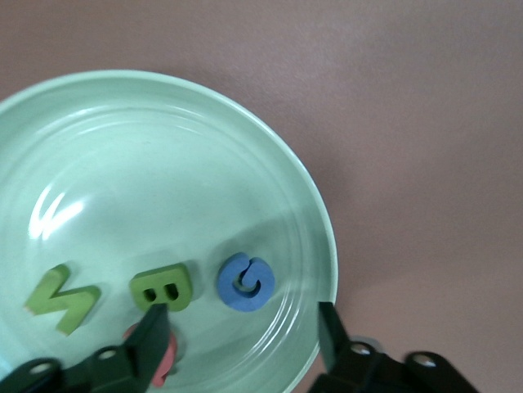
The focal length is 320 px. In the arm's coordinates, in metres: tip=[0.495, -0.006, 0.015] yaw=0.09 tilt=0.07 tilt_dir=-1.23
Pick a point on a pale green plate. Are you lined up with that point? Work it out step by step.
Pale green plate: pixel (98, 106)
Spot straight below the gripper: (243, 301)
Offset right in the image ≈ -0.067 m
Offset up in the image ≈ 0.104 m
Image right, in the arm's axes = (cos(yaw), sin(yaw)) = (cos(0.09), sin(0.09)) = (0.996, 0.090)
Image up, in the arm's axes = (-sin(yaw), cos(yaw)) = (-0.090, 0.996)
Move = offset right × image right + offset up × image up = -0.067 × (0.996, 0.090) + 0.104 × (-0.090, 0.996) = (-0.076, 0.098) m
New position = tip + move = (0.495, -0.006) + (-0.076, 0.098) = (0.419, 0.092) m
Distance to move = √((-0.076)² + 0.098²) = 0.124 m
Lined up (within 0.02 m)? 0.124 ≥ 0.02, so no
